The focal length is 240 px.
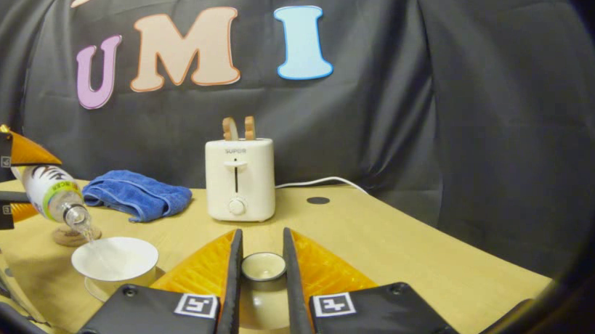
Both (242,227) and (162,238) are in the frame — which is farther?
(242,227)

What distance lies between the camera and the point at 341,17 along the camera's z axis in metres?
0.62

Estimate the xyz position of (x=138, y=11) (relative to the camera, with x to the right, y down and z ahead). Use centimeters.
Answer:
(-59.1, -65.8, 53.5)

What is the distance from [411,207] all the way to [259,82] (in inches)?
25.95

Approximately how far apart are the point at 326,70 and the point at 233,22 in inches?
14.81

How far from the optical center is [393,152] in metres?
0.66

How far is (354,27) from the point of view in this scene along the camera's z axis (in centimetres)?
61.3

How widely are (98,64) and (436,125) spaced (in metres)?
1.20

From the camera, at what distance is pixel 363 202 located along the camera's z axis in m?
0.54

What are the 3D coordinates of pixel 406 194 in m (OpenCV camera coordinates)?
(0.347, 0.106, 0.681)

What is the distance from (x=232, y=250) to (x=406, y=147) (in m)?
0.65

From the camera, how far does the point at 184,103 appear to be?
2.143 feet

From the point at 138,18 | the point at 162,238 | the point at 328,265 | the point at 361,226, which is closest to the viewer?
the point at 328,265

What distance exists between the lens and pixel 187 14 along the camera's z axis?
585 mm

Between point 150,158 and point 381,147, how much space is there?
29.26 inches

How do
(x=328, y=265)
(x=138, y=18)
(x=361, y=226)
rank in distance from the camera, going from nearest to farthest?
(x=328, y=265) → (x=361, y=226) → (x=138, y=18)

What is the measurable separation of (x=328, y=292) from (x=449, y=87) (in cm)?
66.7

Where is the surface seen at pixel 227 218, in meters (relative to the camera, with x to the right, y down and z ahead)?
(-0.131, 0.118, 0.428)

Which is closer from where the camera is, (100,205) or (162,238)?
(162,238)

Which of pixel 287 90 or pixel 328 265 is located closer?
pixel 328 265

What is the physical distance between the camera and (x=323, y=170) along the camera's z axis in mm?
705

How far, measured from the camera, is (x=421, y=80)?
57.8 centimetres

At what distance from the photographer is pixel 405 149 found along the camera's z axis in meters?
0.65
